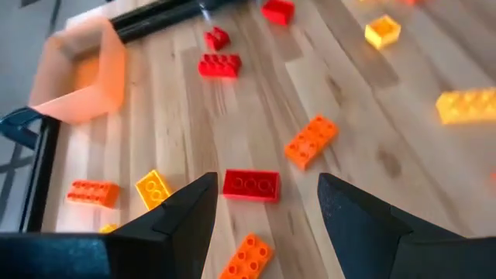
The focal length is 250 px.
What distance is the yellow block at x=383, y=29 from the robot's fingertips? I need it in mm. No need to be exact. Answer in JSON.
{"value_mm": 350}
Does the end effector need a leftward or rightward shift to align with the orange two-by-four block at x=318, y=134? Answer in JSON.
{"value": "right"}
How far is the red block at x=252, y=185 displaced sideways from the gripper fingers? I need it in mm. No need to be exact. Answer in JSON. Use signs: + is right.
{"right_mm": -8}
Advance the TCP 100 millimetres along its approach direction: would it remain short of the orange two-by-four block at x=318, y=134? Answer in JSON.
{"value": true}
